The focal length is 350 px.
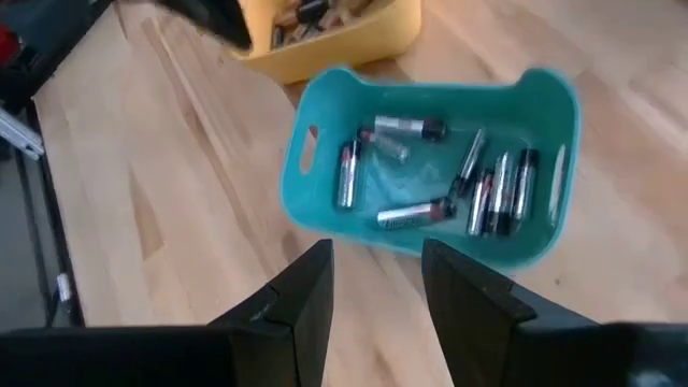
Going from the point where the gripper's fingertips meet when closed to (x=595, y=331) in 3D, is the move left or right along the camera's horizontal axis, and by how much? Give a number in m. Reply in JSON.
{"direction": "right", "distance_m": 0.019}

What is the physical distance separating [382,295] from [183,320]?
18.9 cm

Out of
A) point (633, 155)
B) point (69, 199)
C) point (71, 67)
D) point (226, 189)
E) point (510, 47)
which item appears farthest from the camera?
point (71, 67)

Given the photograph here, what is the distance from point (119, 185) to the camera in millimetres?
382

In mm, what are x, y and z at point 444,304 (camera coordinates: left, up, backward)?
(-24, -27, -86)

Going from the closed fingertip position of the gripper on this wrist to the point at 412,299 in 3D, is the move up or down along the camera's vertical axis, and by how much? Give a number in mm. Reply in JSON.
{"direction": "down", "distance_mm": 51}

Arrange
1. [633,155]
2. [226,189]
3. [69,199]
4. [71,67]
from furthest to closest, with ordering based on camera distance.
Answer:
1. [71,67]
2. [69,199]
3. [226,189]
4. [633,155]

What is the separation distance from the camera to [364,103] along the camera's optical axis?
0.803 ft

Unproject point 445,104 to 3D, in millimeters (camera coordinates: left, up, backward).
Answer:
(-64, 60, -230)

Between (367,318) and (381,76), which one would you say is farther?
(381,76)

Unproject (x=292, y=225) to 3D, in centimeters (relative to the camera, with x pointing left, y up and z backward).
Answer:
(4.5, -2.4, -28.2)

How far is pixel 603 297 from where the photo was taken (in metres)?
0.191

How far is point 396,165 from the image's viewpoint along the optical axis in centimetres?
25.2

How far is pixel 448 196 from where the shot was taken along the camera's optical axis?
231 millimetres

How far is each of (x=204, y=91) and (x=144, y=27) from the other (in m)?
0.157

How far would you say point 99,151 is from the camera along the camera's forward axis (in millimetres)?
411

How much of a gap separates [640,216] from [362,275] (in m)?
0.169

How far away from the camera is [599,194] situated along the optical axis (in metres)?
0.201

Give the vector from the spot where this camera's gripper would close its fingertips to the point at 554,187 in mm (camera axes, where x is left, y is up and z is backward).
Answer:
(-104, 23, -85)

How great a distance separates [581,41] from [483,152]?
9.2cm

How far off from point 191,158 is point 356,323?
0.745 feet

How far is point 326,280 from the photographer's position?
0.275ft

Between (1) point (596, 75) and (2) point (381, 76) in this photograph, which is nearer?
(1) point (596, 75)

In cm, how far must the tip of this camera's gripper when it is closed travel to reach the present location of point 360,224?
14.3

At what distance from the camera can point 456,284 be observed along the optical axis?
0.079 metres

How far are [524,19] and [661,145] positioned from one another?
11.6cm
